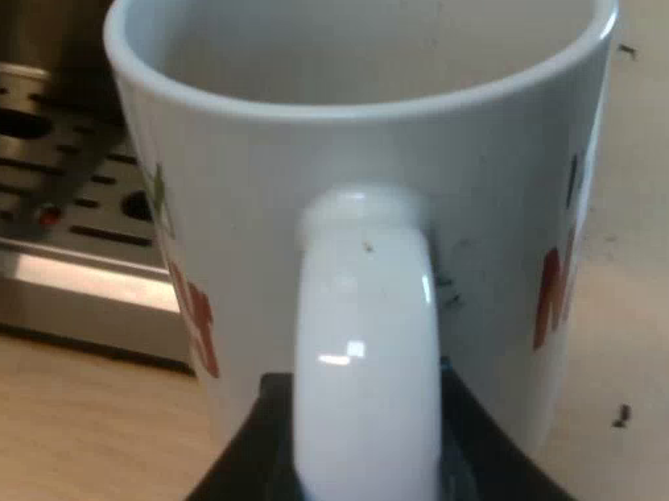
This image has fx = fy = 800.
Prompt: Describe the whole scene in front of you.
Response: A white mug with red lettering fills most of the view, with its handle facing me and dark gripper fingers behind the handle. It is over a light wood-coloured surface with a few small dark specks on it. To the left is a metal tray with slots and holes in it.

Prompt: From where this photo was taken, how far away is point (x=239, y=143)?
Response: Approximately 0.107 meters.

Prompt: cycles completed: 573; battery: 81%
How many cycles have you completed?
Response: I have completed 573 cycles.

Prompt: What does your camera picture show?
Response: It shows a close-up of a white mug with red lettering, its handle towards the camera, beside a slotted metal tray.

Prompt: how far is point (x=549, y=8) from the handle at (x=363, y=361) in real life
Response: Approximately 0.086 meters.

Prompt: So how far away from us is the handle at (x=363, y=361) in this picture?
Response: Approximately 0.086 meters.

